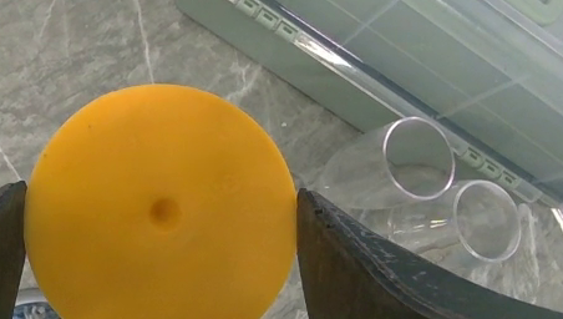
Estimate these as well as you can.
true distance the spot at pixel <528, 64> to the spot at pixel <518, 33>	2.4 centimetres.
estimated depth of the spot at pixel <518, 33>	42.2 centimetres.
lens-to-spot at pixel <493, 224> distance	43.3 centimetres.
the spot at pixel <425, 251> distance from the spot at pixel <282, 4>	22.8 centimetres.
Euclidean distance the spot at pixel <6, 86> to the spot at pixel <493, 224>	41.9 centimetres.
